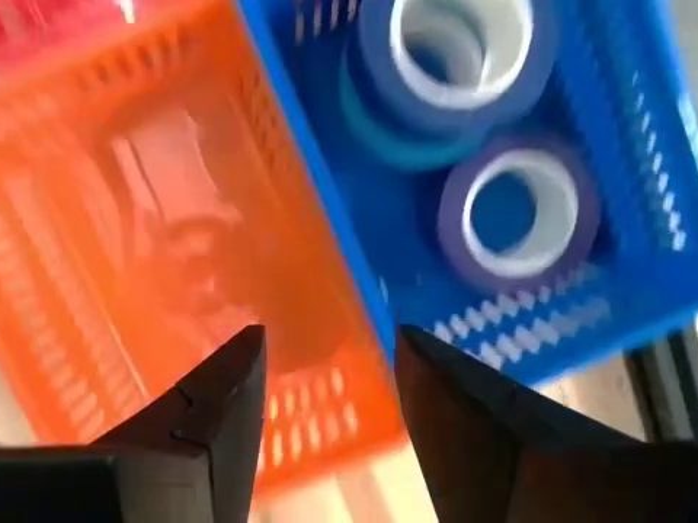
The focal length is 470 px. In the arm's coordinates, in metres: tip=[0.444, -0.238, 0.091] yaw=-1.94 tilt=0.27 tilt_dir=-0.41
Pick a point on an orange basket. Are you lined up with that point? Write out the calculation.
Orange basket: pixel (109, 231)
Where the gripper would land: (314, 287)
Offset right in the picture ≈ -0.085 m
Offset up in the picture ≈ 0.024 m
Picture right, in the arm's axes = (cos(yaw), sin(yaw)) = (cos(-1.94), sin(-1.94)) = (-0.361, -0.933)
Picture up, in the arm's axes = (-sin(yaw), cos(yaw)) = (0.933, -0.361)
Move = offset right · picture right + offset up · picture up = -0.085 · (-0.361, -0.933) + 0.024 · (0.933, -0.361) = (0.053, 0.071) m
Goal = tip + move = (0.444, -0.238) + (0.053, 0.071) = (0.497, -0.167) m
Distance to move = √(0.053² + 0.071²) = 0.089 m
Lined up (within 0.02 m)? 0.089 ≥ 0.02, so no
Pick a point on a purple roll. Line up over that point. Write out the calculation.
Purple roll: pixel (521, 218)
Where the gripper would land: (314, 287)
Offset right in the picture ≈ 0.084 m
Offset up in the picture ≈ 0.029 m
Picture right, in the arm's axes = (cos(yaw), sin(yaw)) = (cos(-1.94), sin(-1.94)) = (-0.361, -0.933)
Picture up, in the arm's axes = (-sin(yaw), cos(yaw)) = (0.933, -0.361)
Move = offset right · picture right + offset up · picture up = 0.084 · (-0.361, -0.933) + 0.029 · (0.933, -0.361) = (-0.003, -0.089) m
Goal = tip + move = (0.444, -0.238) + (-0.003, -0.089) = (0.441, -0.327) m
Distance to move = √((-0.003)² + (-0.089)²) = 0.089 m
Lined up already (within 0.02 m)? 0.089 ≥ 0.02, so no
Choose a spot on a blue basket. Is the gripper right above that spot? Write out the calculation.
Blue basket: pixel (633, 249)
Where the gripper would land: (314, 287)
Offset right in the picture ≈ 0.118 m
Offset up in the picture ≈ 0.018 m
Picture right, in the arm's axes = (cos(yaw), sin(yaw)) = (cos(-1.94), sin(-1.94)) = (-0.361, -0.933)
Picture up, in the arm's axes = (-sin(yaw), cos(yaw)) = (0.933, -0.361)
Move = offset right · picture right + offset up · picture up = 0.118 · (-0.361, -0.933) + 0.018 · (0.933, -0.361) = (-0.026, -0.117) m
Goal = tip + move = (0.444, -0.238) + (-0.026, -0.117) = (0.418, -0.355) m
Distance to move = √((-0.026)² + (-0.117)²) = 0.120 m
Lined up (within 0.02 m)? 0.120 ≥ 0.02, so no
